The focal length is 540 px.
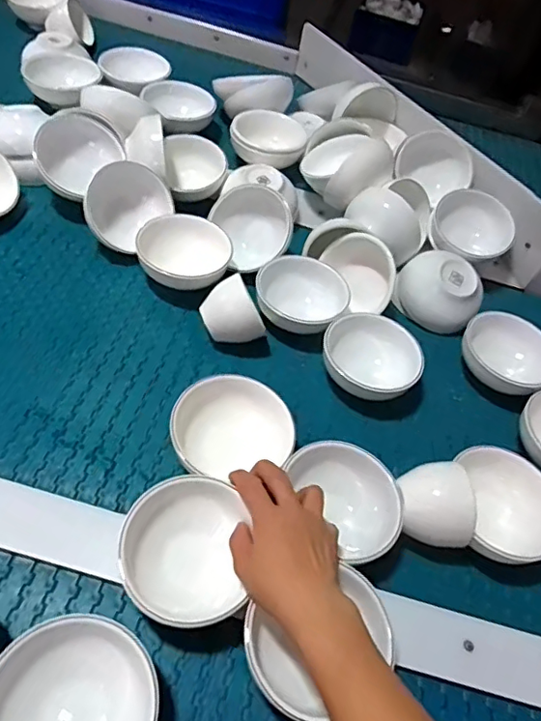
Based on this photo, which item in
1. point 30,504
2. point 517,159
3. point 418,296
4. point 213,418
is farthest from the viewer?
point 517,159

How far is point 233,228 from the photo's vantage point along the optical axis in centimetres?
72.7

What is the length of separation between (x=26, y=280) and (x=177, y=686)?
1.547 ft

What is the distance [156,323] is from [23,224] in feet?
0.775

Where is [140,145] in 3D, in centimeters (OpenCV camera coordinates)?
(-17.0, -28.1, 71.0)

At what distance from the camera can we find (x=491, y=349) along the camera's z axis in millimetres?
692

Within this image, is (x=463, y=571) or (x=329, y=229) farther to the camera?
(x=329, y=229)

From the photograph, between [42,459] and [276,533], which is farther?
[42,459]

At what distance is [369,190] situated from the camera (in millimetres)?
736

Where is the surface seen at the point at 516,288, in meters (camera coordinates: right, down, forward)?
(0.371, -0.108, 0.820)

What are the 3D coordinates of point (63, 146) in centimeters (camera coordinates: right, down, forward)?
(-27.5, -28.4, 72.2)

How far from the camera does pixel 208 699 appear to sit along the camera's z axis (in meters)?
0.414

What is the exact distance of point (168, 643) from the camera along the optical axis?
1.426ft

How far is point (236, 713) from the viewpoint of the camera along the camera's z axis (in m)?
0.412

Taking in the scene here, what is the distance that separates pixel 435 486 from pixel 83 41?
0.952 metres

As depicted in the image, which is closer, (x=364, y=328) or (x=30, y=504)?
(x=30, y=504)

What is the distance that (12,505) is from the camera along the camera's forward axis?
0.474 metres

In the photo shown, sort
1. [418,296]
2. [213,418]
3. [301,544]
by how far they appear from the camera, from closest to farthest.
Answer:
[301,544]
[213,418]
[418,296]

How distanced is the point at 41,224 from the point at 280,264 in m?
0.318

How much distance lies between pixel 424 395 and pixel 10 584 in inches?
18.46

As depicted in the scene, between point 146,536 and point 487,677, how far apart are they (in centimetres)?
31.0

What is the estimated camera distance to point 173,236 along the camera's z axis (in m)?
0.673

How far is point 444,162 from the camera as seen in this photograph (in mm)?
826
